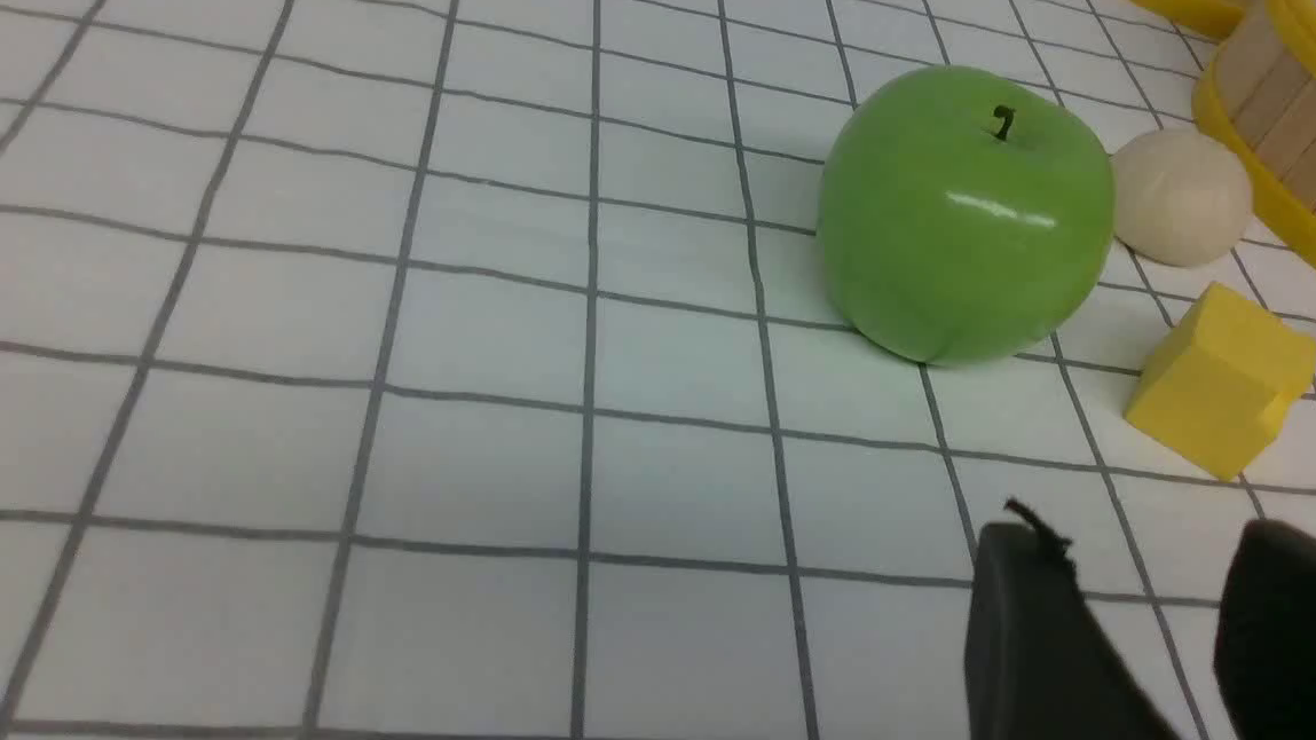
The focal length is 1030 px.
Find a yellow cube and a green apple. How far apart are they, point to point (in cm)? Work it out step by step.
Yellow cube: pixel (1219, 378), depth: about 27.9 cm
Green apple: pixel (967, 214), depth: about 24.2 cm
Gap across the image: about 8.5 cm
Depth gap = 27.9 - 24.2 = 3.7 cm
Total distance = sqrt(gap across the image^2 + depth gap^2) = sqrt(8.5^2 + 3.7^2) = 9.3 cm
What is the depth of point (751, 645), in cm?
21.0
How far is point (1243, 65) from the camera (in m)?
0.423
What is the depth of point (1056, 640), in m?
0.092
